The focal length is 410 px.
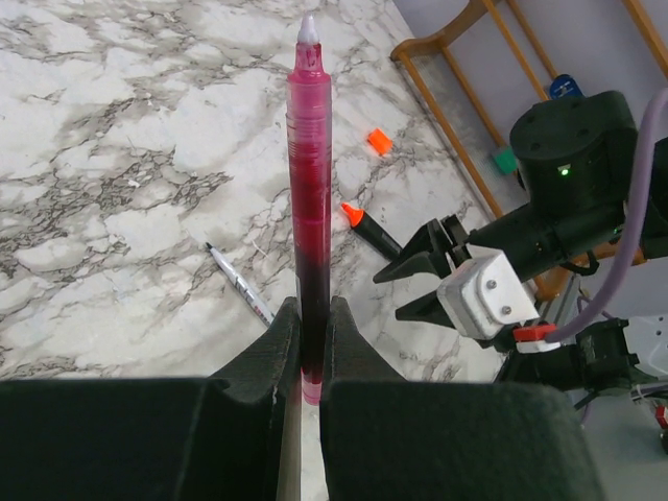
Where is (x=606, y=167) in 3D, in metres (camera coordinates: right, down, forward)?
(0.174, -0.057, 0.262)

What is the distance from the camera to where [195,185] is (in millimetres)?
367

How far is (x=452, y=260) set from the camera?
0.335 m

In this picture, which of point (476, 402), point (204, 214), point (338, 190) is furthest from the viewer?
point (338, 190)

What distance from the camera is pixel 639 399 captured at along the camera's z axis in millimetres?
822

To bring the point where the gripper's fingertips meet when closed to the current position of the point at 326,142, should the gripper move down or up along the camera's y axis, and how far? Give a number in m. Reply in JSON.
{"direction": "up", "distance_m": 0.044}

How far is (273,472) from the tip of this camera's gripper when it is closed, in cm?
8.6

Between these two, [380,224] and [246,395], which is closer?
[246,395]

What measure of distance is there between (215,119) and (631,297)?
0.819 meters

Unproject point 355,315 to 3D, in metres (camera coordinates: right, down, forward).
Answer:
(0.019, 0.063, 0.432)

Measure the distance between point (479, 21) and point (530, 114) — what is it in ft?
1.915

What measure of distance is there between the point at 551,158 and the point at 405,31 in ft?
2.038

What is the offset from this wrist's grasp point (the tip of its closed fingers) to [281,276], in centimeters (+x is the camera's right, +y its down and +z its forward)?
(-4.7, 0.1, 24.2)

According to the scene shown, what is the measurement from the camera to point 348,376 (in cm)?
7.9

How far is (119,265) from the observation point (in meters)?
0.303

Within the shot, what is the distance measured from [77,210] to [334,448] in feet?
1.088

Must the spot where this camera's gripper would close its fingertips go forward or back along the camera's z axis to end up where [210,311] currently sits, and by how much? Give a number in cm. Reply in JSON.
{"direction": "forward", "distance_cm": 18.5}

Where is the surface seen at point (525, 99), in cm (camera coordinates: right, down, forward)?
(34.8, -28.8, 75.0)

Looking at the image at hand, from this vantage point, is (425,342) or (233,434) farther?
(425,342)

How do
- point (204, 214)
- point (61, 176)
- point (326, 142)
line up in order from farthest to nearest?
point (204, 214)
point (61, 176)
point (326, 142)

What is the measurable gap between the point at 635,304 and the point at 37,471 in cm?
96.7

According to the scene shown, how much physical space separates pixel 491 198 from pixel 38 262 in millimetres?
623

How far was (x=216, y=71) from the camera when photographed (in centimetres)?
43.2

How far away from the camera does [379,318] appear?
45.3cm

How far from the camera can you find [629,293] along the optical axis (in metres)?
0.784

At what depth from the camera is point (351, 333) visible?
0.353 feet

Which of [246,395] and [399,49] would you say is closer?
[246,395]
